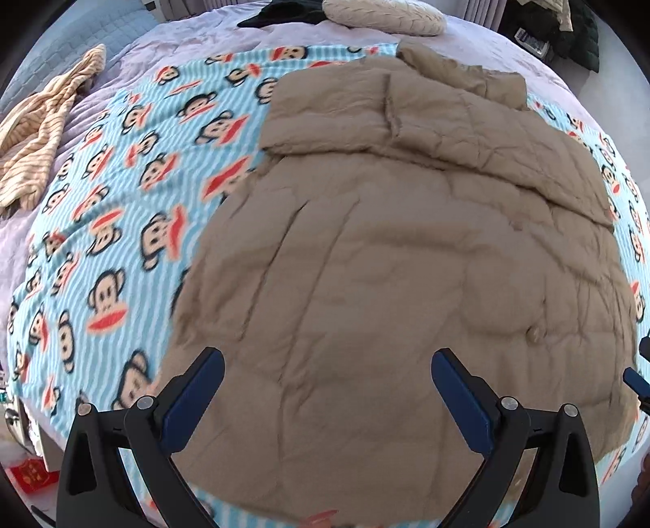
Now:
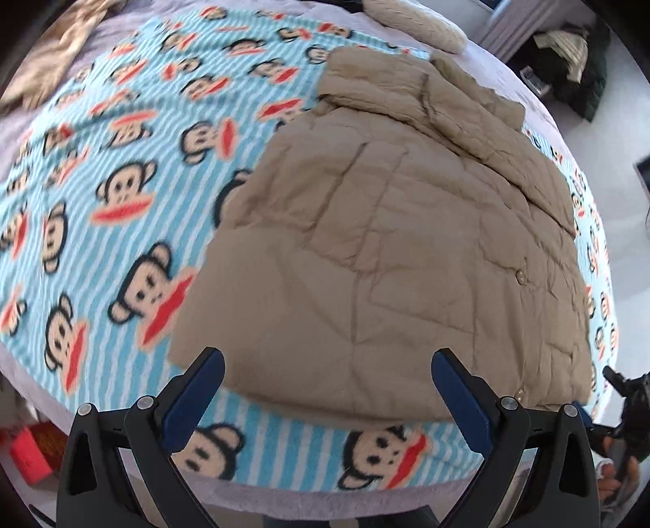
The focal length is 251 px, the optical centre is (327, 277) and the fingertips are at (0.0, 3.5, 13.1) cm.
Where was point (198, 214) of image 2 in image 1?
[160, 320]
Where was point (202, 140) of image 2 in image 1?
[155, 239]
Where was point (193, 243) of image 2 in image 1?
[161, 348]
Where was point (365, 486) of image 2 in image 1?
out of view
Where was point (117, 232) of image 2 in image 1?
[107, 341]
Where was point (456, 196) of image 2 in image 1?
[427, 249]
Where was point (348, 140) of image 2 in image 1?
[277, 213]
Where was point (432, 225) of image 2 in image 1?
[384, 309]
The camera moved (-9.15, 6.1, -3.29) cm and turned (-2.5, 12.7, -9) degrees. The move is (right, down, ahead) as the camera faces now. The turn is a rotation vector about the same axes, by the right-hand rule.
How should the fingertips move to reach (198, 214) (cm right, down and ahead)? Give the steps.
In image 1: (160, 320)
Lens distortion: too large to triangulate
Depth by eye: about 19.2 cm
Right of the camera: about -11.2 cm
Down from the camera: about -5.5 cm
From the fingertips = (right, down, depth) - fingertips = (-11.2, -5.5, 19.2) - (0.0, 3.5, 13.1) = (-11.2, -9.0, 6.1) cm
Would closing now pinch that exact spot? no
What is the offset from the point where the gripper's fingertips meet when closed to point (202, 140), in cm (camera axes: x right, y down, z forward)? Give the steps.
In image 1: (155, 239)
Lens distortion: too large to triangulate
Depth by eye: about 21.2 cm
Right of the camera: about -13.2 cm
Down from the camera: about -14.5 cm
From the fingertips = (right, down, depth) - fingertips = (-13.2, -14.5, 21.2) - (0.0, 3.5, 13.1) = (-13.2, -18.0, 8.1) cm
Would closing now pinch that exact spot? no
